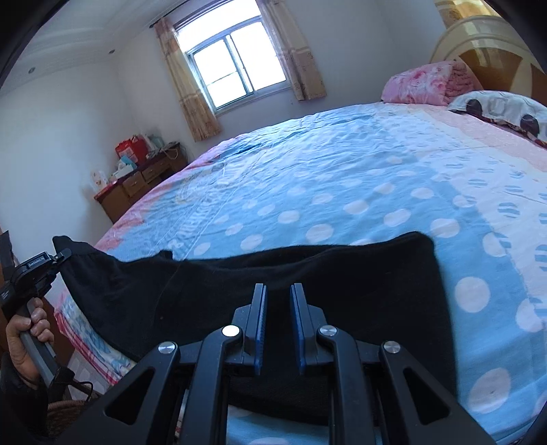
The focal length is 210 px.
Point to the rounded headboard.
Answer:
[485,41]

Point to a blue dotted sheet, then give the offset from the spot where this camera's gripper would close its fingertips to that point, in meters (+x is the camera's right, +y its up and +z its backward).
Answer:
(342, 171), offset (0.112, 0.145, -0.206)

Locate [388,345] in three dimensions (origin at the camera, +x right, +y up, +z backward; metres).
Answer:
(0.043, -0.042, -0.064)

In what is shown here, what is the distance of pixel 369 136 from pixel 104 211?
2536 millimetres

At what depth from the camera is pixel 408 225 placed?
0.177 m

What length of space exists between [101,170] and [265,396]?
8.945 ft

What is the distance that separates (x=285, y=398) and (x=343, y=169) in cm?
33.8

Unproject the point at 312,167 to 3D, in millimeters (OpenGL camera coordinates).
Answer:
(71, 133, -394)

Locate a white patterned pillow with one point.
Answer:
(503,106)

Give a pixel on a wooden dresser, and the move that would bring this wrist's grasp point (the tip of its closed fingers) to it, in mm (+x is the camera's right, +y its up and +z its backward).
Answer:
[144, 185], offset (-1349, 548, -1672)

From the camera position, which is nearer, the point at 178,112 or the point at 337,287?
the point at 337,287

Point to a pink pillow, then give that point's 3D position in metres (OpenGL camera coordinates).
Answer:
(421, 84), at (0.732, 0.762, -0.656)

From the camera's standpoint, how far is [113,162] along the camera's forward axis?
6.179 feet

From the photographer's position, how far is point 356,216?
227 mm

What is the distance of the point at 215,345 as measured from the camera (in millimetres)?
67

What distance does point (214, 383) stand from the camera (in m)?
0.050

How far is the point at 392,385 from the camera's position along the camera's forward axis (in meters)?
0.046

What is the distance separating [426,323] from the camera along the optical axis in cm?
9.9

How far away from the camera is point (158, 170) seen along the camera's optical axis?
2.015 m

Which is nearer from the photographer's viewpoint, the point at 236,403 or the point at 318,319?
the point at 318,319

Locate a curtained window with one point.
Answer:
[236,55]

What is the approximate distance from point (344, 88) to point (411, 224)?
220.1 cm

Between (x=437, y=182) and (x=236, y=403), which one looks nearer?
(x=236, y=403)
